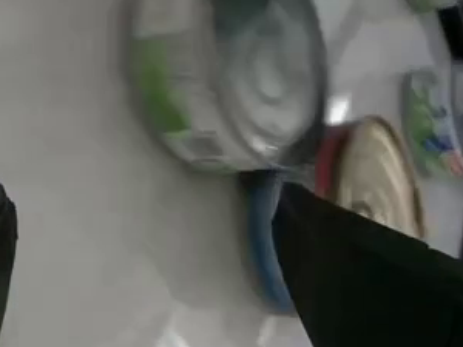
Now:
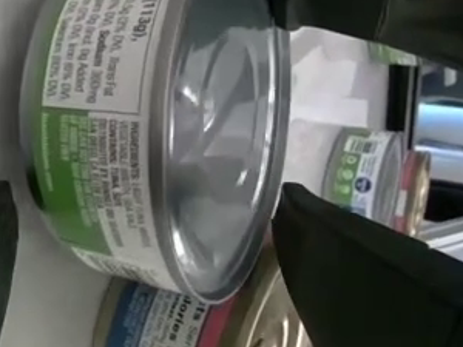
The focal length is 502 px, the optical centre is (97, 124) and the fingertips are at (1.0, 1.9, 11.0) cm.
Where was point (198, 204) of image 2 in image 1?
[262, 113]
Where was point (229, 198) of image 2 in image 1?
[291, 101]
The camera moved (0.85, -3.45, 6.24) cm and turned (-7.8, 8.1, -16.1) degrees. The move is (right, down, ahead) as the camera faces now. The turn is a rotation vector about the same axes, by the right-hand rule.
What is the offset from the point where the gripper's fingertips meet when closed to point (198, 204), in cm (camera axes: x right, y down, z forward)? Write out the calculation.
In image 1: (262, 113)
Lens distortion: small
Without the rotation = (262, 113) rotated by (7.8, -8.1, 16.1) degrees = (194, 82)
Parallax in y = 82 − 204 = -122 px
Pixels from centre = 82 − 124 = -42 px
Depth = (focal length × move down − pixels from centre × move ahead) / parallax = (502 × (-3.45) − (-42) × 6.24) / (-122) = (-1731.9 − (-262.08)) / (-122) = -1469.82 / (-122) = 12.0 cm
Right of the camera = (x − centre x) × depth / focal length = (198 − 97) × 12.0 / 502 = 2.4 cm
Down from the camera = (y − centre y) × depth / focal length = (204 − 124) × 12.0 / 502 = 1.9 cm
Offset = (right, down, depth) − fingertips = (2.4, 1.9, 12.0) − (1.0, 1.9, 11.0) = (1.4, 0.0, 1.0) cm
Between the fingers? maybe
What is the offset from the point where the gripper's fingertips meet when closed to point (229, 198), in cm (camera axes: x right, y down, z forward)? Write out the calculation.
In image 1: (291, 101)
Lens distortion: small
Without the rotation = (291, 101) rotated by (7.8, -8.1, 16.1) degrees = (223, 78)
Parallax in y = 78 − 198 = -120 px
Pixels from centre = 78 − 124 = -46 px
Depth = (focal length × move down − pixels from centre × move ahead) / parallax = (502 × (-3.45) − (-46) × 6.24) / (-120) = (-1731.9 − (-287.04)) / (-120) = -1444.86 / (-120) = 12.0 cm
Right of the camera = (x − centre x) × depth / focal length = (229 − 97) × 12.0 / 502 = 3.2 cm
Down from the camera = (y − centre y) × depth / focal length = (198 − 124) × 12.0 / 502 = 1.8 cm
Offset = (right, down, depth) − fingertips = (3.2, 1.8, 12.0) − (1.0, 1.9, 11.0) = (2.2, -0.1, 1.0) cm
Between the fingers? maybe
